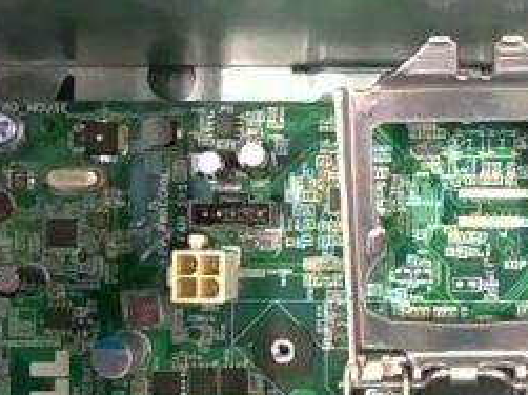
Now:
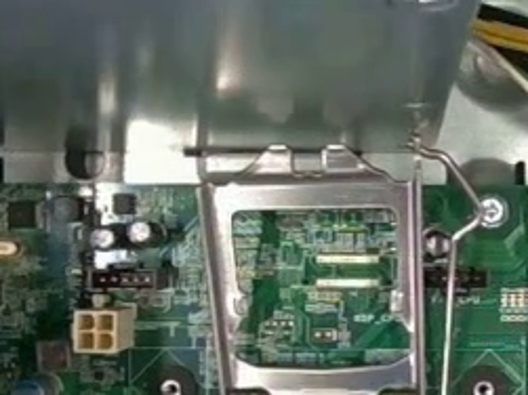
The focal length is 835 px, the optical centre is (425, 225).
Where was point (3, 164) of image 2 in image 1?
[73, 83]
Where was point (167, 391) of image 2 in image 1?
[277, 353]
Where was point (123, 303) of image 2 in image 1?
[224, 246]
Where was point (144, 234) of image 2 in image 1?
[256, 157]
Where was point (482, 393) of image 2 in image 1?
out of view
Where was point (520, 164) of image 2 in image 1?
out of view
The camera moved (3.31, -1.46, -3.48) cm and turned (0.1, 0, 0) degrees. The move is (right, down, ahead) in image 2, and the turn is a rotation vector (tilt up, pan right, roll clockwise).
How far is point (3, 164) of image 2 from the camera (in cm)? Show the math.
Same point in image 1: (73, 83)
Lens distortion: small
Without the rotation = (73, 83) rotated by (-0.1, 0, 0) degrees = (73, 84)
Parallax in y = 84 − 164 = -80 px
Pixels from centre = 84 − 225 = -141 px
Depth = (focal length × move down − pixels from centre × move ahead) ÷ parallax = (835 × (-1.46) − (-141) × (-3.48)) ÷ (-80) = (-1219.1 − 490.68) ÷ (-80) = -1709.78 ÷ (-80) = 21.4 cm
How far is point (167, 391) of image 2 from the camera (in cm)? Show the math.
Same point in image 1: (277, 353)
Lens distortion: small
Without the rotation = (277, 353) rotated by (-0.1, 0, 0) degrees = (277, 354)
Parallax in x = 277 − 167 = 110 px
Pixels from centre = 277 − 425 = -148 px
Depth = (focal length × move right − pixels from centre × move ahead) ÷ parallax = (835 × 3.31 − (-148) × (-3.48)) ÷ 110 = (2763.85 − 515.04) ÷ 110 = 2248.81 ÷ 110 = 20.4 cm
